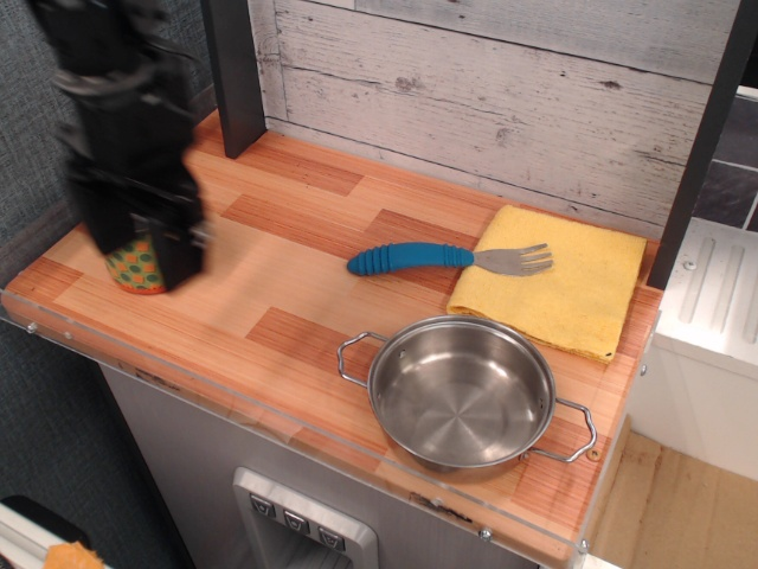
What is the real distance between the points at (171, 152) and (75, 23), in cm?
7.5
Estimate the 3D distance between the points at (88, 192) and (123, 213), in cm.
2.9
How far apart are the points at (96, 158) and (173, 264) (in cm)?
6.2
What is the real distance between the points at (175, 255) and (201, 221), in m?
0.024
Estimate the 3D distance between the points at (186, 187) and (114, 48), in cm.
6.6
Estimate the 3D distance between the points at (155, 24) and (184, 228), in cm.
9.3
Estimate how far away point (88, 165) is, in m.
0.372
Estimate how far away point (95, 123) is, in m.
0.330
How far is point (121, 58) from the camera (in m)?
0.311
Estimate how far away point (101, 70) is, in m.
0.313
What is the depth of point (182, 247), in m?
0.355
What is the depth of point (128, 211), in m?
0.400
